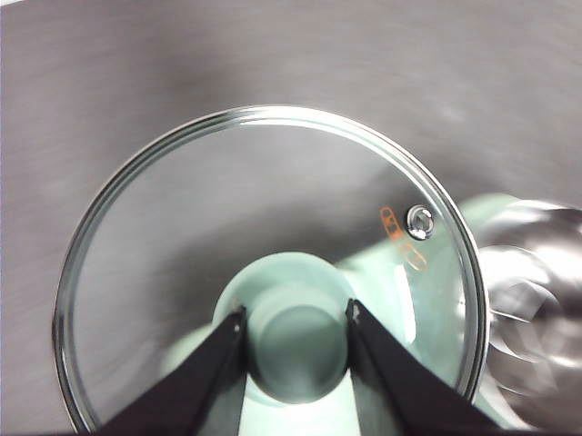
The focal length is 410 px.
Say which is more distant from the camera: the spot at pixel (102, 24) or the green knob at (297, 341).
the spot at pixel (102, 24)
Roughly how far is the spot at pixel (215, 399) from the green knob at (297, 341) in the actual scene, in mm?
25 mm
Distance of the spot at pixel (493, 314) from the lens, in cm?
32.4 cm
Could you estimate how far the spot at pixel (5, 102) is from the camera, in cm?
39.5 cm
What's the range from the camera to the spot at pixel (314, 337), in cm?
10.3 cm
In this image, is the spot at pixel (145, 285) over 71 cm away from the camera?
no
